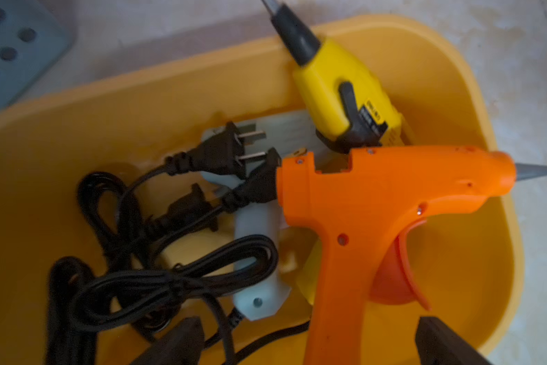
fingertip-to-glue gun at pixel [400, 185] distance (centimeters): 6.7
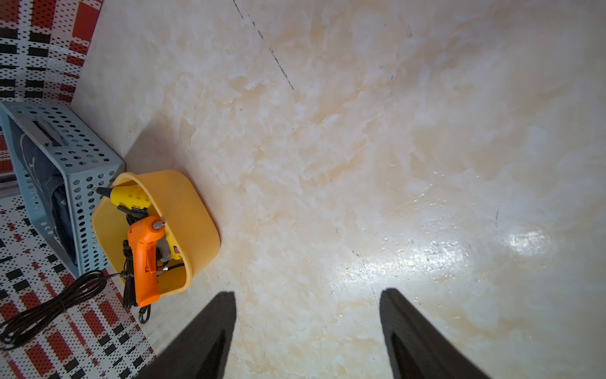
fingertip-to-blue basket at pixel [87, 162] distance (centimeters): 44.4
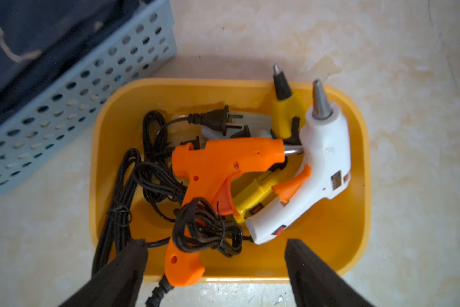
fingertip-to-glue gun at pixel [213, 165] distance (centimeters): 6.7
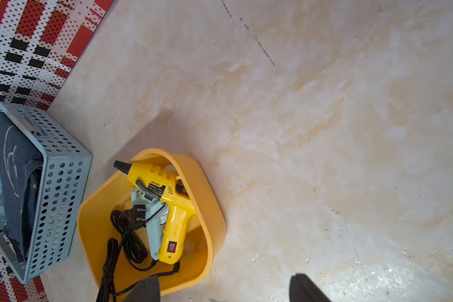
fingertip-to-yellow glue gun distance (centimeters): 19.7
